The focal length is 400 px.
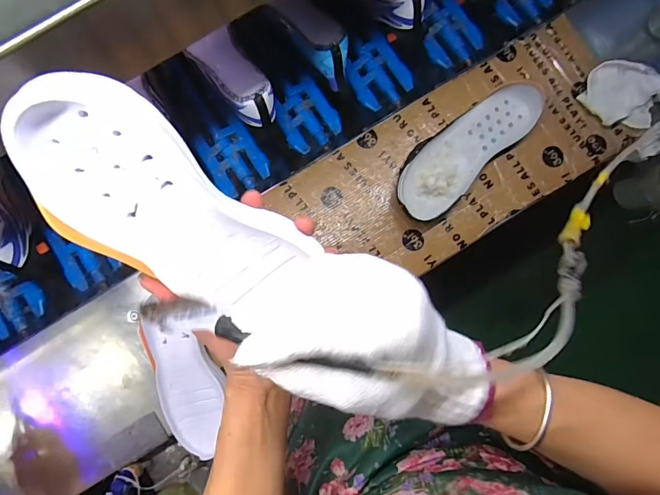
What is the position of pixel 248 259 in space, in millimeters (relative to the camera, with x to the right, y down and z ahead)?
(-59, 9, 288)

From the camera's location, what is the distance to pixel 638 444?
0.845 feet

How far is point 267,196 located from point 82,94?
391 mm

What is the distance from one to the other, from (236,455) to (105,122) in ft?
0.841

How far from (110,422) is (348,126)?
642 millimetres

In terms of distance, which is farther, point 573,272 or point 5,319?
point 5,319

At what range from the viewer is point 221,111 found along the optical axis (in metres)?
0.652

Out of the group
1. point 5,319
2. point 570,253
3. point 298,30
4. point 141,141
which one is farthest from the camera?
point 5,319

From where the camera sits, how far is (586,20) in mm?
639

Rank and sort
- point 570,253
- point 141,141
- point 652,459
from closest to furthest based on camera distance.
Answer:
1. point 141,141
2. point 652,459
3. point 570,253

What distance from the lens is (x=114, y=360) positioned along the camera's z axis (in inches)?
23.43

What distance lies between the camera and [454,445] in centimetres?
34.8

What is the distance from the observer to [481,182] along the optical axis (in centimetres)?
60.9

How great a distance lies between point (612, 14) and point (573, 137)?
21.3 cm

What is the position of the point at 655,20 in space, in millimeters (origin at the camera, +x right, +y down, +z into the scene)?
(486, -339, 594)

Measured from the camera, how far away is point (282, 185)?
0.605 meters

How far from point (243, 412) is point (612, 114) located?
2.125ft

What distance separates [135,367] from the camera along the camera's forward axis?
0.593 meters

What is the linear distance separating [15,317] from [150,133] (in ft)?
1.903

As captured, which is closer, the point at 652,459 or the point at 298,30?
the point at 652,459

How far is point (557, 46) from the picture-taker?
0.604 m

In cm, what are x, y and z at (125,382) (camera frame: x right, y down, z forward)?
(-30.4, 20.0, 59.1)

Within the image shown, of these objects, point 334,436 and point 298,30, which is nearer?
point 334,436
